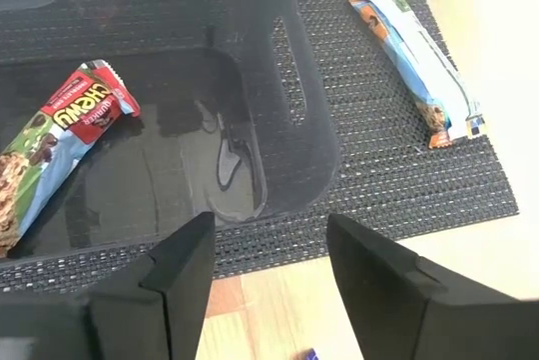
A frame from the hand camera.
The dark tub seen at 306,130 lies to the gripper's right.
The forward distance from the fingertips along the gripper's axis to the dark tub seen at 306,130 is 4.4 inches.
